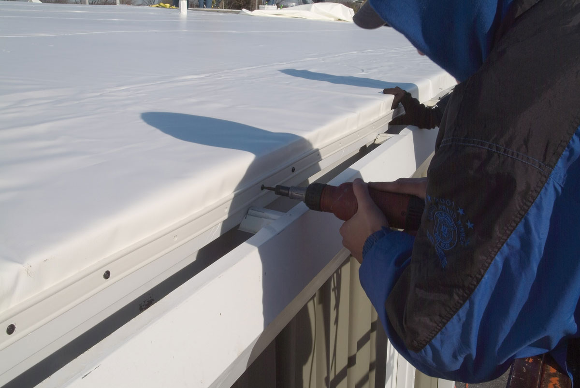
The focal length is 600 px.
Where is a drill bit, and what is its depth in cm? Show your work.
Position in the image: (287, 191)
Endpoints: (261, 187), (305, 194)
Size in the image = sqrt((305 - 261)^2 + (194 - 187)^2) = 45 px
Real size: about 6.4 cm
Depth = focal length * real size / size in the image = 600 * 6.4 / 45 = 85.3 cm
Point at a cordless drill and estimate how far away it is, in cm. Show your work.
Position in the image: (348, 204)
Endpoints: (261, 187), (421, 213)
Size in the image = sqrt((421 - 261)^2 + (213 - 187)^2) = 162 px
Real size: about 23.1 cm
Depth = focal length * real size / size in the image = 600 * 23.1 / 162 = 85.6 cm
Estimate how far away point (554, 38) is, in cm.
59.7
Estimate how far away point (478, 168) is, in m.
0.61
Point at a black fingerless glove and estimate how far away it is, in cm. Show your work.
Position in the image: (413, 110)
Endpoints: (383, 92), (438, 125)
Size in the image = sqrt((438 - 383)^2 + (125 - 92)^2) = 64 px
Real size: about 14.8 cm
Depth = focal length * real size / size in the image = 600 * 14.8 / 64 = 138.8 cm
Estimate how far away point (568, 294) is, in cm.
61.1
